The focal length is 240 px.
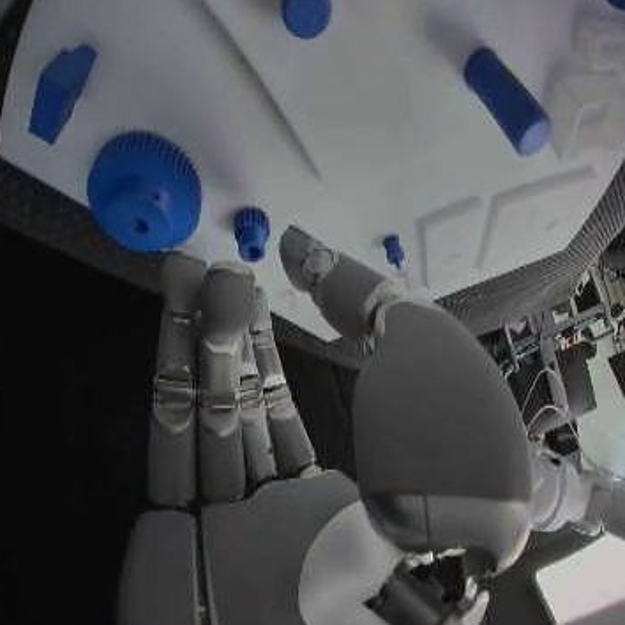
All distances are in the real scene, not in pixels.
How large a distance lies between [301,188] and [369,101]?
0.185ft

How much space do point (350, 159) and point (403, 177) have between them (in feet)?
0.13

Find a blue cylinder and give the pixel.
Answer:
[511,99]

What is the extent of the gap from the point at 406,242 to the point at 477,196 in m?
0.07

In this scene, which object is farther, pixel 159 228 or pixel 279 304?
pixel 279 304

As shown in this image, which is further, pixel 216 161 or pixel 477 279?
pixel 477 279

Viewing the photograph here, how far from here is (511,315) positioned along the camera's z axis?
1.546 ft

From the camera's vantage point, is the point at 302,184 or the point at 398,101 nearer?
the point at 398,101

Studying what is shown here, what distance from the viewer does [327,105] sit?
0.271 feet

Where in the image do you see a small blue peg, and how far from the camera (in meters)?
(253, 232), 0.128 meters

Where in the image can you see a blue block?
[60, 90]

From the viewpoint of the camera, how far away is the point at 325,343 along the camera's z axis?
0.40 meters

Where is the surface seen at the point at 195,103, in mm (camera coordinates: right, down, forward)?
(-48, -70, 78)

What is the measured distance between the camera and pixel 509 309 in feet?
1.41

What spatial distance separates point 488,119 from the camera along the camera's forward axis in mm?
90

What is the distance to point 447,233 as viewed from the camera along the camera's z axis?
0.561 feet

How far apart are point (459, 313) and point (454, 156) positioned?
0.33 metres

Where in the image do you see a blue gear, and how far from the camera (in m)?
(143,186), 0.086 m

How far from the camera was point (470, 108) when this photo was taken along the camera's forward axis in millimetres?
85

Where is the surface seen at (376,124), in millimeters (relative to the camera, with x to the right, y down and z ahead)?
(28, -69, 94)

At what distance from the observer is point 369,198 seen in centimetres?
14.3
